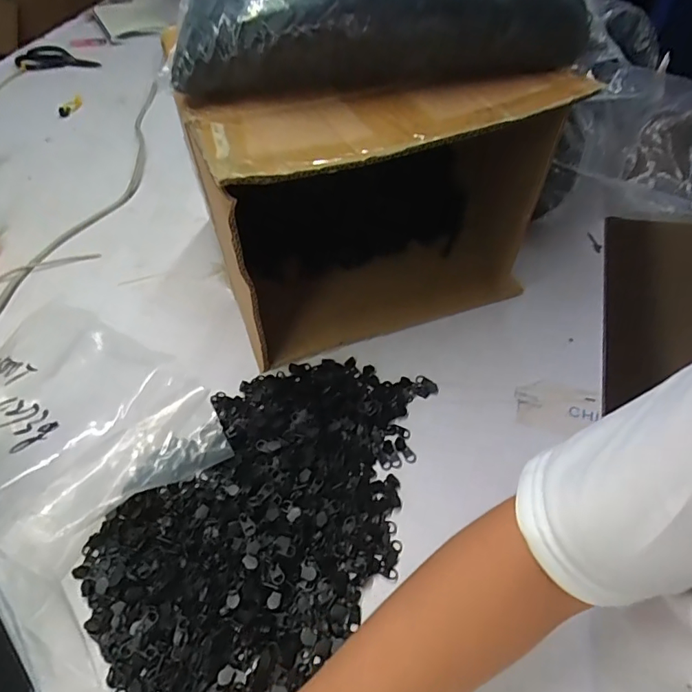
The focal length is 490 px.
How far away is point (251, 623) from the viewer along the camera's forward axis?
1.260 ft

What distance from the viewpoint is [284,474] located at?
1.494 feet

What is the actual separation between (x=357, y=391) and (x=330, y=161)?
0.238 meters

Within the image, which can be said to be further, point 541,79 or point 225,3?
point 541,79

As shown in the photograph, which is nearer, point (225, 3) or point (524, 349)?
point (225, 3)

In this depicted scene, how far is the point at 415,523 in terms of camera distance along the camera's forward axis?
0.447 metres

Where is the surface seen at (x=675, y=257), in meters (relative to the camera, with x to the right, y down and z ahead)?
(0.432, -0.116, 0.645)

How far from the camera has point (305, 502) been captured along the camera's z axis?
1.445 feet

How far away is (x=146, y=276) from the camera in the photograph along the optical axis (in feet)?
2.147

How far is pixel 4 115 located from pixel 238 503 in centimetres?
88.1

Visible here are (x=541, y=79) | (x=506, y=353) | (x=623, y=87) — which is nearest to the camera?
(x=541, y=79)

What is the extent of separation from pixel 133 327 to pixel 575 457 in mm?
508

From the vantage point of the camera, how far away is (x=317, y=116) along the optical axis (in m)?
0.436

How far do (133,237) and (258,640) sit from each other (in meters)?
0.542

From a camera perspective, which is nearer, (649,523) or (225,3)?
(649,523)

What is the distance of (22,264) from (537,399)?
0.676 meters

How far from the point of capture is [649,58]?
32.14 inches

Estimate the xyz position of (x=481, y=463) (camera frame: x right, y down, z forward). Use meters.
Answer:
(0.132, 0.115, 0.481)

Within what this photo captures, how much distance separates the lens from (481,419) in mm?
512

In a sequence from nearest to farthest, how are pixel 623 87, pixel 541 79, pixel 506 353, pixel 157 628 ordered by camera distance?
pixel 157 628, pixel 541 79, pixel 506 353, pixel 623 87

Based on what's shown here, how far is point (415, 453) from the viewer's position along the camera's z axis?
0.487 metres

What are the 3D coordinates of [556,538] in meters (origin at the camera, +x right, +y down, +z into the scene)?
(0.118, 0.108, 0.278)

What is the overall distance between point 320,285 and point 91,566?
0.406 meters
